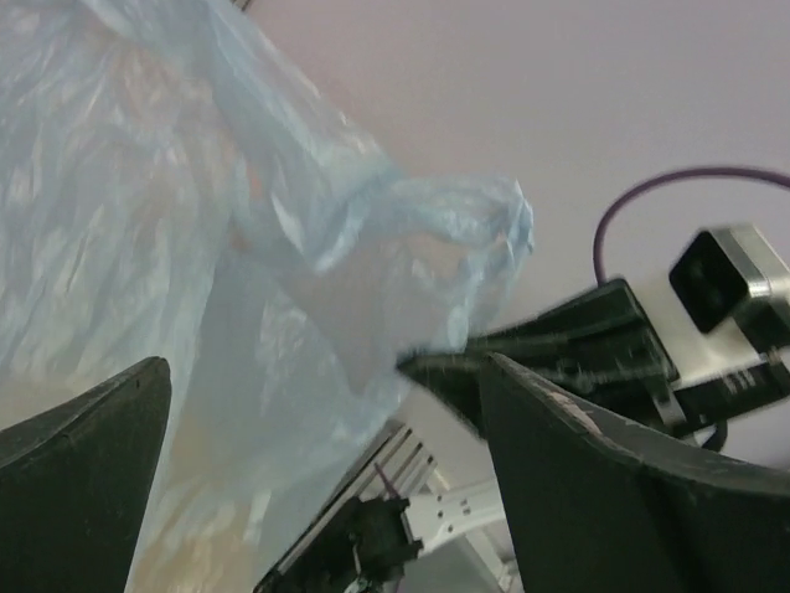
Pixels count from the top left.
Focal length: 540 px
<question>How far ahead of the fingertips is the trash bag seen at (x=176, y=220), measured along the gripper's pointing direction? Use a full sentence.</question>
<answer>For the fingertips to be even with the trash bag seen at (x=176, y=220), the arm must advance 0.092 metres.</answer>
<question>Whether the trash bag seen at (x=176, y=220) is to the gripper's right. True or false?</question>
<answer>false</answer>
